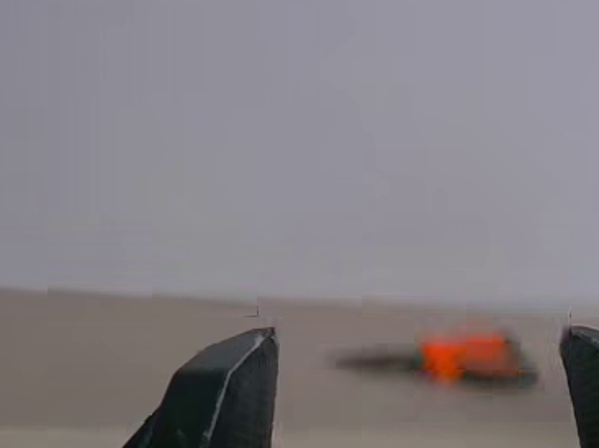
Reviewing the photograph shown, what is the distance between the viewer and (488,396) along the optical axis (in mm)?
436

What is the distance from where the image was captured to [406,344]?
510mm

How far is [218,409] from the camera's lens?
70mm

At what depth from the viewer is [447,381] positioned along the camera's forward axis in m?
0.457

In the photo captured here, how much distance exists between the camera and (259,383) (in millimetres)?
90

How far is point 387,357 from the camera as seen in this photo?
49.0 centimetres

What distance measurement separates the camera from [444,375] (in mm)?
465
